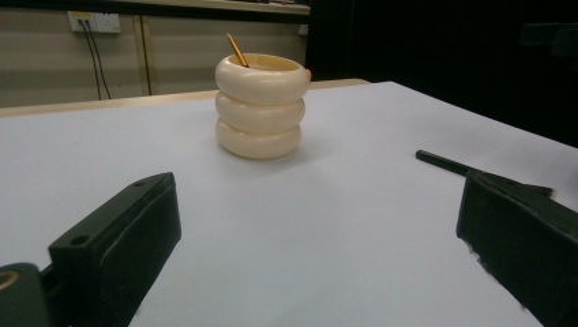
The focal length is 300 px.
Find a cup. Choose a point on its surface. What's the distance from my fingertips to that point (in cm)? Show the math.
Where the fingertips would meet: at (314, 183), depth: about 11.4 cm
Cup: at (259, 104), depth: about 29.7 cm
Ahead = object depth - fingertip depth = 29.7 - 11.4 = 18.3 cm
Right of the fingertips: about -3.9 cm
Down from the fingertips: about -6.7 cm
Total distance = sqrt(ahead^2 + right^2 + down^2) = sqrt(18.3^2 + (-3.9)^2 + (-6.7)^2) = 19.9 cm
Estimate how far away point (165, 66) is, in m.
1.448
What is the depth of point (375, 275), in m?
0.215
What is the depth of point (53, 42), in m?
1.132
